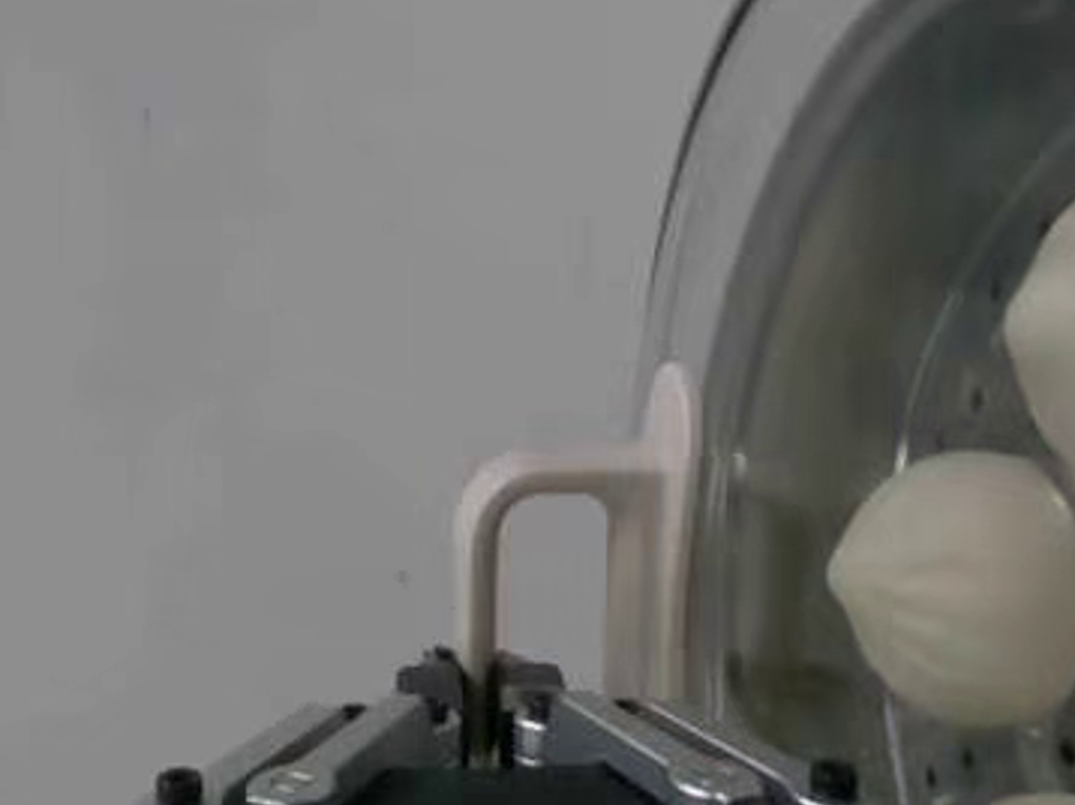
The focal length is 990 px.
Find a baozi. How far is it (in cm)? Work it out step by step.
Position in the image: (962, 587)
Edges: (912, 467), (1034, 722)
Apparent size = sqrt((1034 - 912)**2 + (722 - 467)**2) = 283 px
True size ~ 7.1 cm
Distance from the camera = focal length * true size / apparent size = 990 * 7.1 / 283 = 24.8 cm
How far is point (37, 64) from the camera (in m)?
0.48
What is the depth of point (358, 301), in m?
0.50
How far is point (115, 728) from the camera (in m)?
0.53
